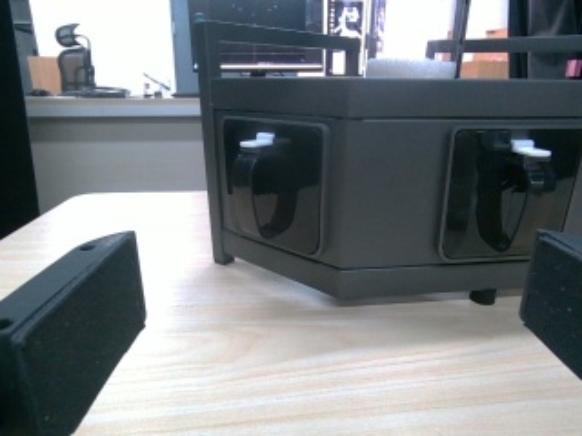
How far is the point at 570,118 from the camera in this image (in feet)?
0.673

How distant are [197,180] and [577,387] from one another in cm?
157.7

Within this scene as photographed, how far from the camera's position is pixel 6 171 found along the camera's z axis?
123.0 cm

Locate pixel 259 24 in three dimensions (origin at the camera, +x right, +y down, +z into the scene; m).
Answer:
(-0.147, -0.898, 1.828)

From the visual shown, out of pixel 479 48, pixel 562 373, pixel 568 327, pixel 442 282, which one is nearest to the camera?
pixel 568 327

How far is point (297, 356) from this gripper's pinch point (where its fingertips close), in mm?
93

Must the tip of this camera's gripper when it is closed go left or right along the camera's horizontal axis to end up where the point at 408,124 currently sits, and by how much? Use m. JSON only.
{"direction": "right", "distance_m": 0.048}

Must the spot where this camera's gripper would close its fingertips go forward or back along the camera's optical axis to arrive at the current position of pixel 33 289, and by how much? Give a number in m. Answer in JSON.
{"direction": "back", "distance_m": 0.037}

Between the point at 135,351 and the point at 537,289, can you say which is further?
the point at 135,351

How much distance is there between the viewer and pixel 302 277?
0.232 metres

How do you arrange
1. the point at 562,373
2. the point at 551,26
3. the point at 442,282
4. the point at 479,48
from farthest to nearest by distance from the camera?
the point at 551,26 → the point at 479,48 → the point at 442,282 → the point at 562,373

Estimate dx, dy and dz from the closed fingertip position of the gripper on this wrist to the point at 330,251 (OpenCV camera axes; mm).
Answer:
(11, 11, 102)

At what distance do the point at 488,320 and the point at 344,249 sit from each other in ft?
0.300

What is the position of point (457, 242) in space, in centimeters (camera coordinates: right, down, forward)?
(9.2, 1.4, 21.8)

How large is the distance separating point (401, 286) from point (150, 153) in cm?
152.0

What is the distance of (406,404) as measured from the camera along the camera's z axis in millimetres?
155

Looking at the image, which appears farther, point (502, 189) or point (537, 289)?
point (502, 189)

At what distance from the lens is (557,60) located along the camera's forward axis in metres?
1.365

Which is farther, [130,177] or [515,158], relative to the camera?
[130,177]

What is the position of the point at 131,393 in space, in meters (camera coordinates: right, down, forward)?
(-0.065, 0.072, 0.162)

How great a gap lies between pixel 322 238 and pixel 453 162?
0.078m

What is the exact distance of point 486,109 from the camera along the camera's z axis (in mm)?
198

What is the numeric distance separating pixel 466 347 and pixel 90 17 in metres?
3.222

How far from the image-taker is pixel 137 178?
1601mm

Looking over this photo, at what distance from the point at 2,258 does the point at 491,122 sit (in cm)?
35.4

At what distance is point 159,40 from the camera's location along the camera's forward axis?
267.8cm

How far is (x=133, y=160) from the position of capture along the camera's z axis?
1.575 metres
